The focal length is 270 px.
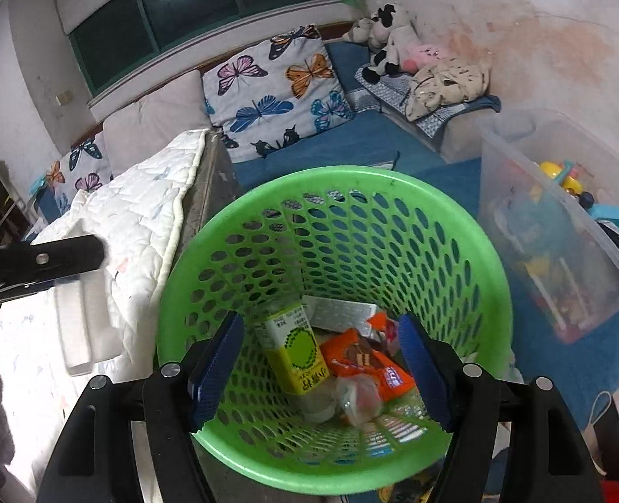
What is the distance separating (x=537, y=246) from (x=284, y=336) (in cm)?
43.1

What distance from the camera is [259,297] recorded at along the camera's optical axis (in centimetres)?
31.8

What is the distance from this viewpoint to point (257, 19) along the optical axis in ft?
4.253

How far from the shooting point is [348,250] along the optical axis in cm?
33.3

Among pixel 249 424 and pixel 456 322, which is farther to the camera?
pixel 456 322

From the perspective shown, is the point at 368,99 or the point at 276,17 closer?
the point at 368,99

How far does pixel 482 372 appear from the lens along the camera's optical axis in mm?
68

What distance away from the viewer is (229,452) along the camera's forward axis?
0.409ft

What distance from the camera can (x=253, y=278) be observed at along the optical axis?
30.0cm

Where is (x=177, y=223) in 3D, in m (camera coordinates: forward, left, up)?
(0.299, 0.159, 0.033)

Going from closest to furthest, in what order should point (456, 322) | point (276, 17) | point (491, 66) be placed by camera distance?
point (456, 322), point (491, 66), point (276, 17)

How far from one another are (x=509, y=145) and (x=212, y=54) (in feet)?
6.182

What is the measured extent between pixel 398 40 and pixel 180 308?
1.133m

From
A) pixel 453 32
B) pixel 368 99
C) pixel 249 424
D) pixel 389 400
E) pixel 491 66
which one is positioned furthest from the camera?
pixel 368 99

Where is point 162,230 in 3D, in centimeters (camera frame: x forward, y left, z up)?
(29.5, 17.9, 2.4)

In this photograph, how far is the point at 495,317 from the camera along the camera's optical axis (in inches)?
5.73

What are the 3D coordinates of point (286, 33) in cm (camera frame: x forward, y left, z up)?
(87.4, 11.0, 92.4)

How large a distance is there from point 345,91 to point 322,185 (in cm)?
107.1

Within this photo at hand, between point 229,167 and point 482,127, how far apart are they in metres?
0.480

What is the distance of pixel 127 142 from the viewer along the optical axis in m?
0.976

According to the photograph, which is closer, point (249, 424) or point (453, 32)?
point (249, 424)

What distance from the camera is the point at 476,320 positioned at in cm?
16.9

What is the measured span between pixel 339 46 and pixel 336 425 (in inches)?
52.56
